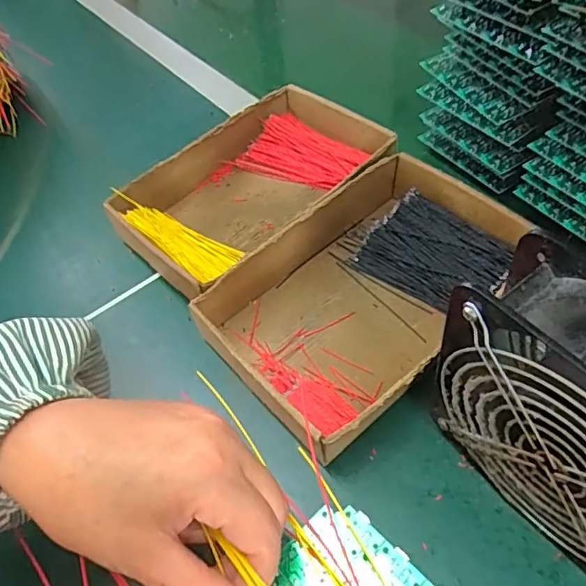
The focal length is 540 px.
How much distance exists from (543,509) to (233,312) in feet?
0.820

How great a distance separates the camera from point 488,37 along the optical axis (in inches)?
16.14

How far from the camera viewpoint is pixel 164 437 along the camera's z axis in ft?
0.689

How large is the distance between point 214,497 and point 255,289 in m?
0.242

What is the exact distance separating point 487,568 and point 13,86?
26.93 inches

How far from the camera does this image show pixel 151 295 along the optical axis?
1.511 feet

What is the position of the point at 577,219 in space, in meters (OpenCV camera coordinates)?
(0.231, -0.060, 0.435)

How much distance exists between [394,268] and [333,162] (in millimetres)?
137

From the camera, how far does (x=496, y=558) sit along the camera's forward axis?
0.306 m

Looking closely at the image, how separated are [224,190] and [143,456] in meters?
0.361

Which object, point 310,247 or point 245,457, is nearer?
point 245,457

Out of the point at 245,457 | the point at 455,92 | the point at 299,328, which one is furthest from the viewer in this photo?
the point at 455,92

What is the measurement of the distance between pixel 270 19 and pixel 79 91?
284 millimetres

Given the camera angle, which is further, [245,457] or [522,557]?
[522,557]

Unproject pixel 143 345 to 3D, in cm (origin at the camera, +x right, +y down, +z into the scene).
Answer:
(-12.2, 4.3, 43.7)

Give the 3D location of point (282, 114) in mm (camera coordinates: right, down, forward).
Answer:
(-10, -183, 550)

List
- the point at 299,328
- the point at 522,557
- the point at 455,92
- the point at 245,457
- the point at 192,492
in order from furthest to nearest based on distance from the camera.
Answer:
the point at 455,92, the point at 299,328, the point at 522,557, the point at 245,457, the point at 192,492

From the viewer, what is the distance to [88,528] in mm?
198

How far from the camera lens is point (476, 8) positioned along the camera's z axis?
1.358 feet

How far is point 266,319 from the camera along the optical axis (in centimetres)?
42.4

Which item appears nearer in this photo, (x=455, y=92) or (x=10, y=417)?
(x=10, y=417)

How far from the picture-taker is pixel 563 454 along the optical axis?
0.811 ft

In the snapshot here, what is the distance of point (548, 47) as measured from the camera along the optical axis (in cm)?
37.9
